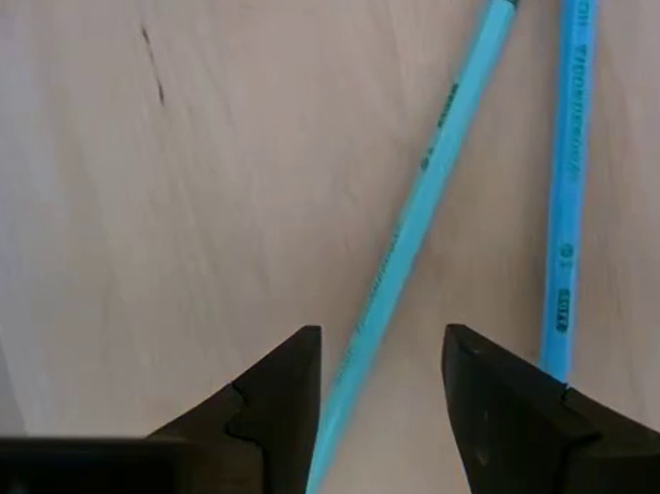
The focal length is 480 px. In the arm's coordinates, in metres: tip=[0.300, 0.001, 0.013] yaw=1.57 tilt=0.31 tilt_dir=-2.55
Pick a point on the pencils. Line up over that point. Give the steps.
Pencils: pixel (405, 251)
Going straight down, the gripper lands at: (394, 326)
Offset right in the picture ≈ 0.003 m
Offset up in the picture ≈ 0.021 m
Picture right, in the arm's axes = (cos(yaw), sin(yaw)) = (cos(1.57), sin(1.57)) = (0.001, 1.000)
Picture up, in the arm's axes = (-sin(yaw), cos(yaw)) = (-1.000, 0.001)
Move = offset right * picture right + offset up * picture up = 0.003 * (0.001, 1.000) + 0.021 * (-1.000, 0.001) = (-0.021, 0.003) m
Goal = tip + move = (0.300, 0.001) + (-0.021, 0.003) = (0.279, 0.004) m
Distance to move = sqrt((-0.021)^2 + 0.003^2) = 0.021 m
Already lined up (within 0.02 m)? 0.021 >= 0.02, so no
